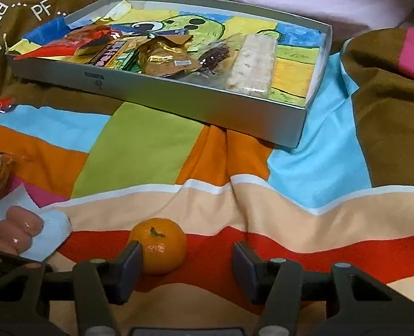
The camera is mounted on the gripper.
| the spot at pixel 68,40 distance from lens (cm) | 27 |
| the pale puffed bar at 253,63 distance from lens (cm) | 24 |
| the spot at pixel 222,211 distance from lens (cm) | 19 |
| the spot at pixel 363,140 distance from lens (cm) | 21 |
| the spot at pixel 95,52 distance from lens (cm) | 30 |
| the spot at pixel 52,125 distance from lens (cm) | 24 |
